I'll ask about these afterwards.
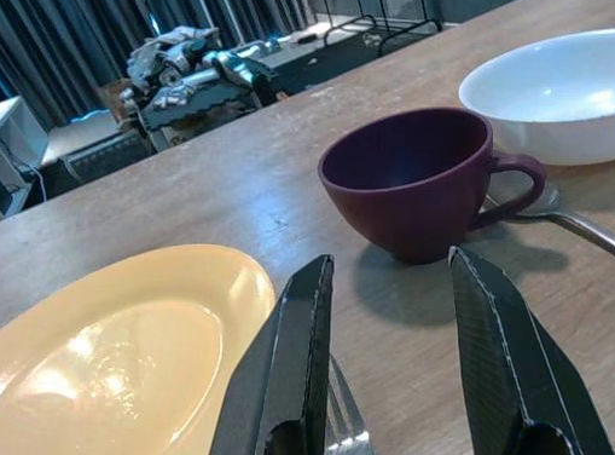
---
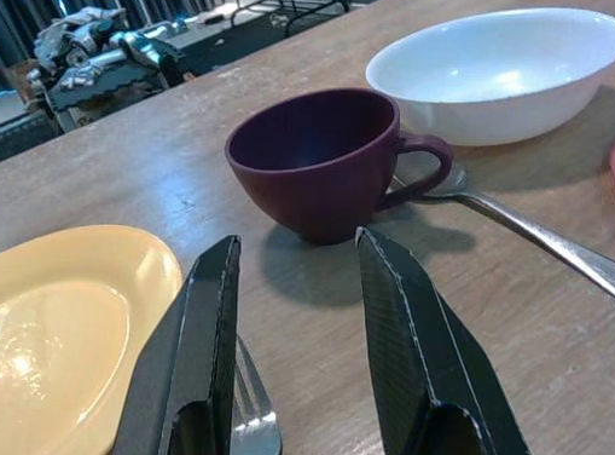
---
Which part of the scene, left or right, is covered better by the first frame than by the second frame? Left.
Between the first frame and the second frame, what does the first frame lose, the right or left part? Right.
